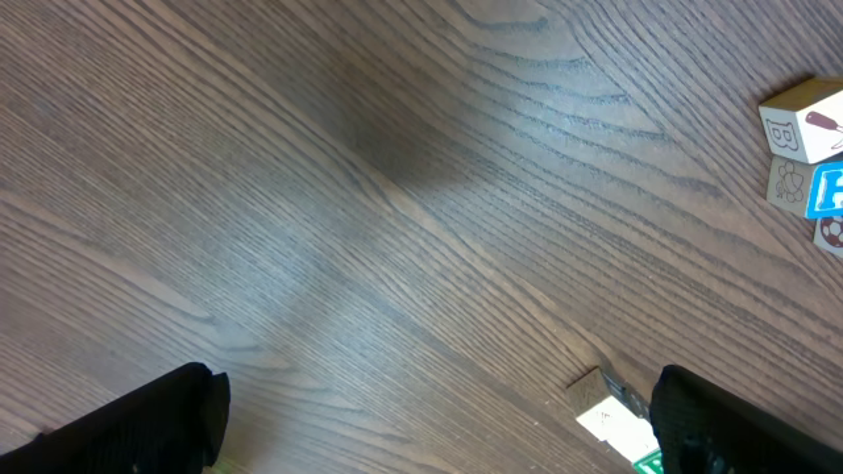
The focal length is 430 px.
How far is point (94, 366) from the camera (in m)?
0.329
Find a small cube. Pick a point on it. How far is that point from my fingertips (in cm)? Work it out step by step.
Where the fingertips would meet: at (419, 389), depth ≈ 9.5 cm
Small cube: at (804, 112), depth ≈ 20.6 cm
Forward = object depth - fingertip depth = 20.6 - 9.5 = 11.1 cm
Right of the fingertips ≈ 18.6 cm
Down from the fingertips ≈ -9.5 cm
Total distance = √(forward² + right² + down²) = √(11.1² + 18.6² + (-9.5)²) = 23.7 cm
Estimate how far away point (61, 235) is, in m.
0.285
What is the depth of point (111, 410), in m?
0.070
